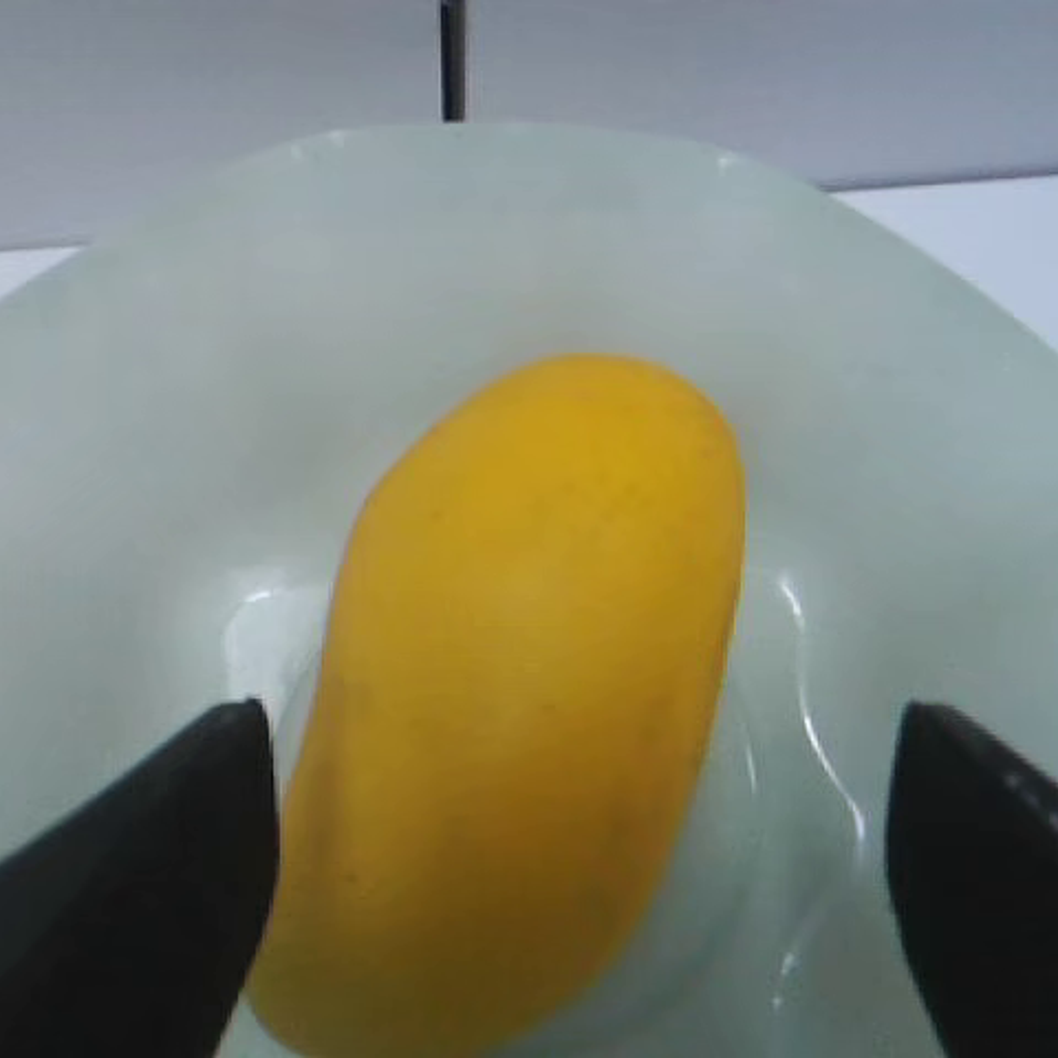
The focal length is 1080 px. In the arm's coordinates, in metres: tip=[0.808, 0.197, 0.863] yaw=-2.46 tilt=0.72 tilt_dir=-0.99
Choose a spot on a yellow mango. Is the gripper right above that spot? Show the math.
Yellow mango: pixel (536, 664)
Spot straight below the gripper: (556, 826)
Error right in the picture: about -0.002 m
Error up in the picture: about 0.023 m
Picture right, in the arm's axes = (cos(yaw), sin(yaw)) = (cos(-2.46), sin(-2.46)) = (-0.777, -0.630)
Picture up, in the arm's axes = (-sin(yaw), cos(yaw)) = (0.630, -0.777)
Move = error right * picture right + error up * picture up = -0.002 * (-0.777, -0.630) + 0.023 * (0.630, -0.777) = (0.016, -0.017) m
New position = tip + move = (0.808, 0.197) + (0.016, -0.017) = (0.824, 0.180) m
Distance to move = sqrt(0.016^2 + (-0.017)^2) = 0.023 m
Lined up (within 0.02 m)? 0.023 >= 0.02, so no
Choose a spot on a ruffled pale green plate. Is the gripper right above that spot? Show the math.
Ruffled pale green plate: pixel (953, 441)
Spot straight below the gripper: (556, 826)
Error right in the picture: about 0.065 m
Error up in the picture: about 0.062 m
Picture right, in the arm's axes = (cos(yaw), sin(yaw)) = (cos(-2.46), sin(-2.46)) = (-0.777, -0.630)
Picture up, in the arm's axes = (-sin(yaw), cos(yaw)) = (0.630, -0.777)
Move = error right * picture right + error up * picture up = 0.065 * (-0.777, -0.630) + 0.062 * (0.630, -0.777) = (-0.011, -0.089) m
New position = tip + move = (0.808, 0.197) + (-0.011, -0.089) = (0.797, 0.108) m
Distance to move = sqrt((-0.011)^2 + (-0.089)^2) = 0.090 m
Lined up (within 0.02 m)? 0.090 >= 0.02, so no
